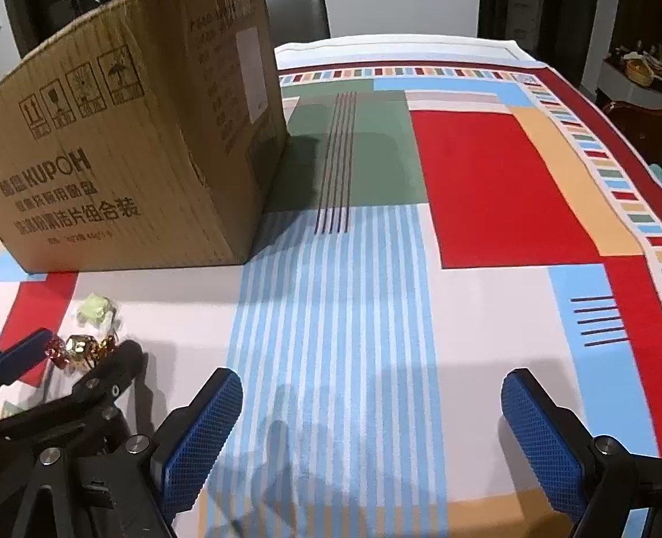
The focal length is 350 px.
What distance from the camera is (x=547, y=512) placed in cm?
9.4

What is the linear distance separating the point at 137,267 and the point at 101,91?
12.2 cm

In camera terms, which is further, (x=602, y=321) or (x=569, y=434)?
(x=602, y=321)

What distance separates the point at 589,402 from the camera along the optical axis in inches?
4.66

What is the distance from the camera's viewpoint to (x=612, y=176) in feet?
0.682

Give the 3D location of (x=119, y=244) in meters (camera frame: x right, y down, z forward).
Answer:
(-0.129, -0.015, 0.184)

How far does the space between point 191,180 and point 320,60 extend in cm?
37.5

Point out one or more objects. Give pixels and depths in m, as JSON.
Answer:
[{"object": "green candy", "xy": [95, 309], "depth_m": 0.183}, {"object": "table", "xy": [481, 186], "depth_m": 0.215}, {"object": "dark chair", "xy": [296, 10], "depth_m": 0.634}, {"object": "box", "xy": [134, 158], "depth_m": 0.135}, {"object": "foil candy", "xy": [81, 348], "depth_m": 0.158}]

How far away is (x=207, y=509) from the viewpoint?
11.7 centimetres

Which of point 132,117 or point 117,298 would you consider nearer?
point 132,117

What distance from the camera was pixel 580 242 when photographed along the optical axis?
0.569 feet

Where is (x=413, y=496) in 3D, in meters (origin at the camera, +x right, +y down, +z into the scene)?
(0.030, 0.089, 0.112)

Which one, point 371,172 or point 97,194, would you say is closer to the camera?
point 97,194

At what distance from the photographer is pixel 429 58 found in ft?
1.296

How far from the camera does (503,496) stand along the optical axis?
105 millimetres

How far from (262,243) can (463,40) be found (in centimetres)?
49.4

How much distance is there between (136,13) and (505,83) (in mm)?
386

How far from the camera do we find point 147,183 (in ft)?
0.479
